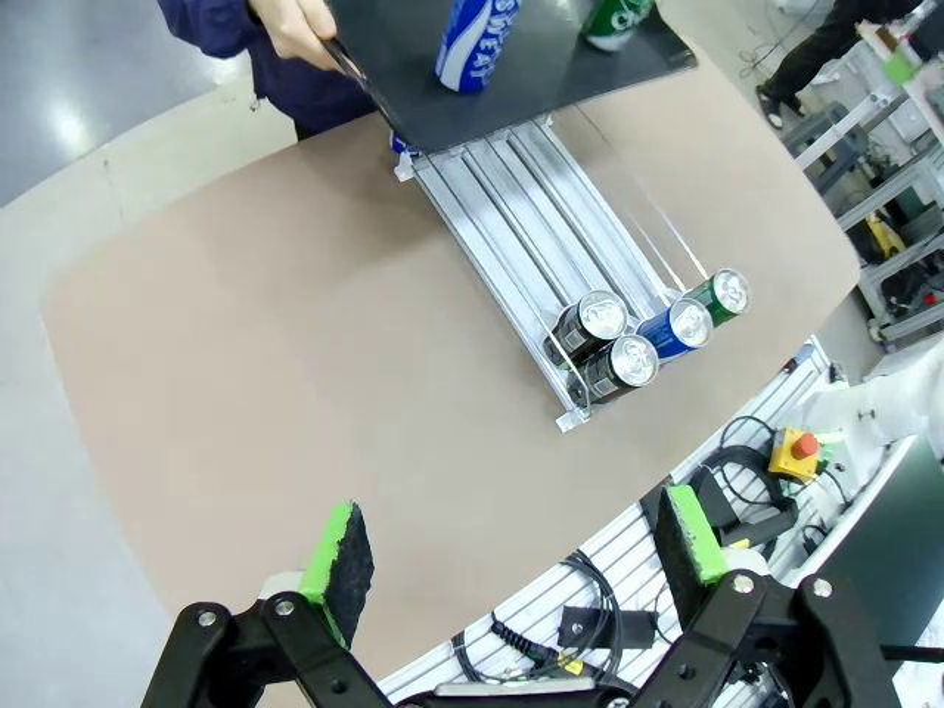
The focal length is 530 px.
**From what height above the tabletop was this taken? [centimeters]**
It's 56.3 cm up.

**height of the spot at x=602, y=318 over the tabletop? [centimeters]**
It's 12.7 cm up.

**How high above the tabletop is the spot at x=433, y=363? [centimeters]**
Its height is 0.0 cm.

